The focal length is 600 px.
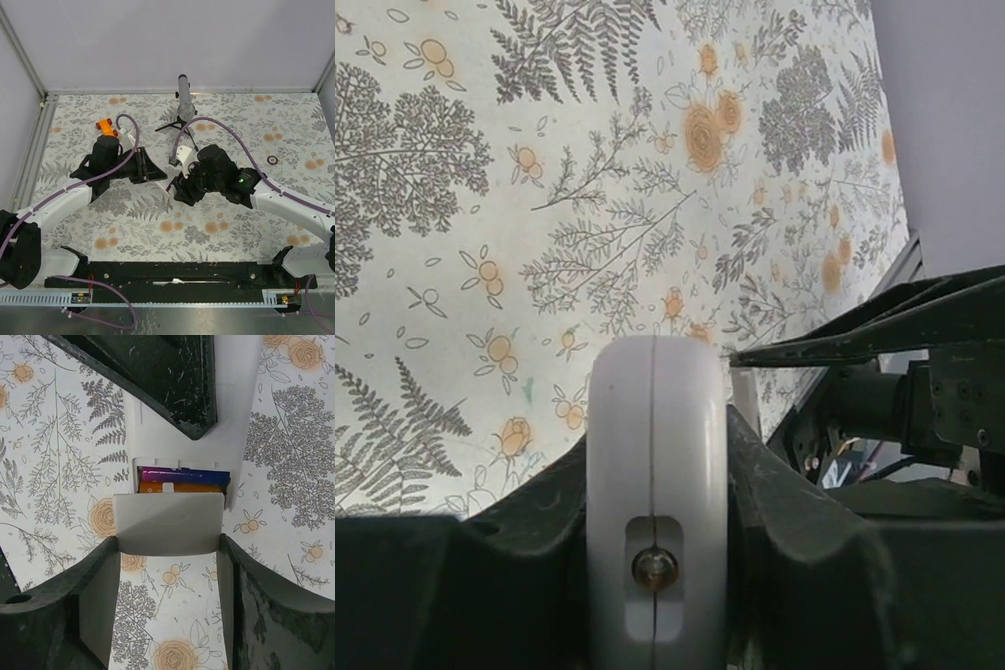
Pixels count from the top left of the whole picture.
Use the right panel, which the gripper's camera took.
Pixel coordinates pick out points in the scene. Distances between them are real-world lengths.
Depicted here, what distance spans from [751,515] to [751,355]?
122 mm

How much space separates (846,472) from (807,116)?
343 mm

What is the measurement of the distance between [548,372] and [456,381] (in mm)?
51

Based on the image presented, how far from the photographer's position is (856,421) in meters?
0.540

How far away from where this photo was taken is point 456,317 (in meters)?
0.270

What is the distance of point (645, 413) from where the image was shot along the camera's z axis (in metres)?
0.071

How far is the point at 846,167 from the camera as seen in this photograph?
596 mm

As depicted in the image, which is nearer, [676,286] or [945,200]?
[676,286]

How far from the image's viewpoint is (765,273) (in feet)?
1.564

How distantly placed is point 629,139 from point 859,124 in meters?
0.361

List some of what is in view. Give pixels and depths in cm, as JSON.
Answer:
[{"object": "remote control", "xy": [657, 462], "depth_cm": 7.0}]

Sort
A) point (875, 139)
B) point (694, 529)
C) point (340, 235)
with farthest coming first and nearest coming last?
point (875, 139), point (340, 235), point (694, 529)

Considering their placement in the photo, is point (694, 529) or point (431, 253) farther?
point (431, 253)

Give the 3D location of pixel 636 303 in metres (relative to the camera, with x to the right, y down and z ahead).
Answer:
(-0.019, -0.019, 0.361)

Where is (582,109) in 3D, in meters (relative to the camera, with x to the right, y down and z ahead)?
(-0.047, -0.121, 0.325)

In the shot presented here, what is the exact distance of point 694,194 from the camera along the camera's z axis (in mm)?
404

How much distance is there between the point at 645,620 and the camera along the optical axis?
0.071 metres

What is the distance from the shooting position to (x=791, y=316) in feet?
1.677
